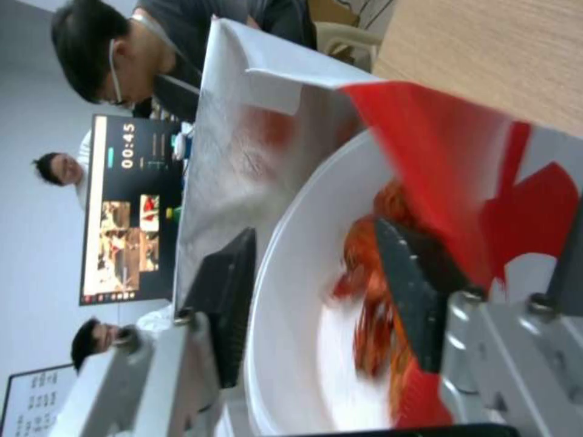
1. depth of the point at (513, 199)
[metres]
roughly 0.269m
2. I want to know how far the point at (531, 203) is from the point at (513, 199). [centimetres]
roughly 2.5cm
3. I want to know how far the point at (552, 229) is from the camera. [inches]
roughly 11.0in
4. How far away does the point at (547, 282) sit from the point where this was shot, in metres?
roughly 0.286m
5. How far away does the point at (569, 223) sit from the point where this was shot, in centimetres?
roughly 27.5cm
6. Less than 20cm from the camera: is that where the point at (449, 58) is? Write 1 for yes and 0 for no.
0
